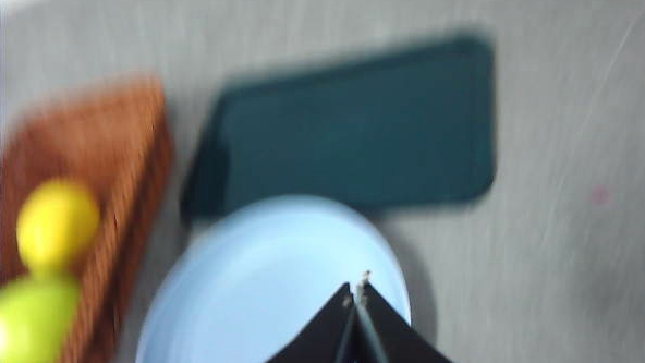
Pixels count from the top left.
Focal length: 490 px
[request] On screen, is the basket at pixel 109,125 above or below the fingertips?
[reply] above
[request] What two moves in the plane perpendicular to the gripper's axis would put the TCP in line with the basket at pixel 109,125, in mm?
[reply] left by 240, down by 34
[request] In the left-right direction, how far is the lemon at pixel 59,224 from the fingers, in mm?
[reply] left by 232
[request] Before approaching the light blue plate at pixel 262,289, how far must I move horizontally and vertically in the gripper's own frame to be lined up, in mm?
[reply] left by 69, down by 119
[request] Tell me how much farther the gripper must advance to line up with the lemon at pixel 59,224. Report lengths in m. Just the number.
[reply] 0.249
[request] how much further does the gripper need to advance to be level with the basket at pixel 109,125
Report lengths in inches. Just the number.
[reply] 14.6
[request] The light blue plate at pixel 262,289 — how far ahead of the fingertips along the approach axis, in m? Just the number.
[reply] 0.208
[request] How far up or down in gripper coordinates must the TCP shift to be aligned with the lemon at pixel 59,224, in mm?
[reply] down by 85
